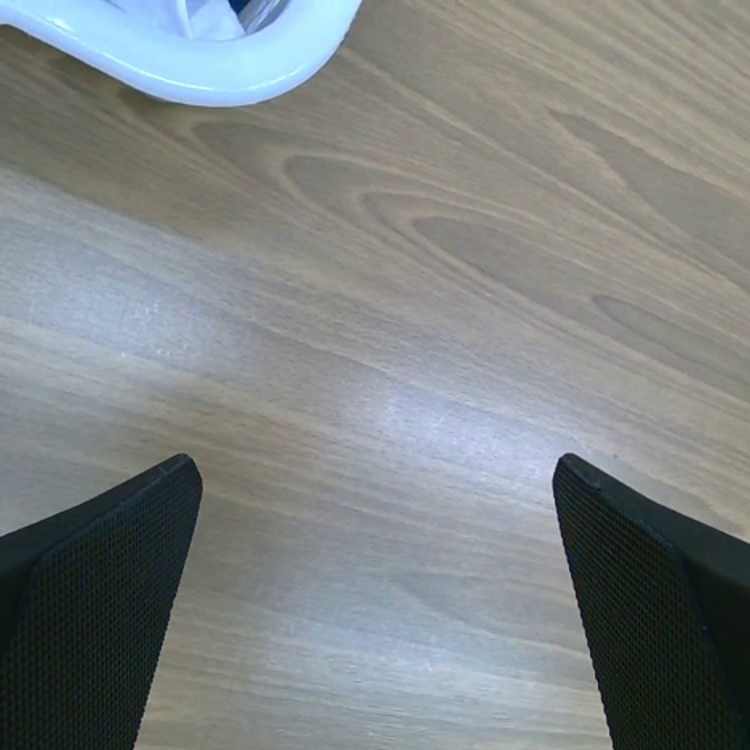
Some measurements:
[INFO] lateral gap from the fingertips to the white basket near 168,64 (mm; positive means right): -43
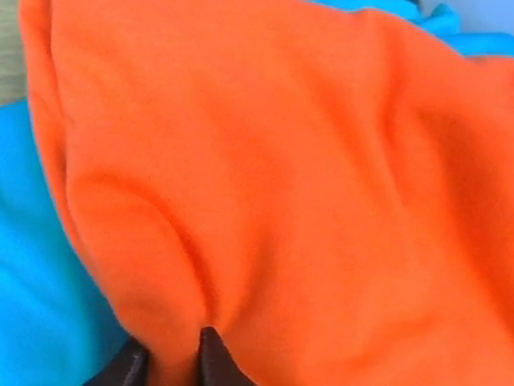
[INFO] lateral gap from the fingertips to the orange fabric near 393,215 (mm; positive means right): +73
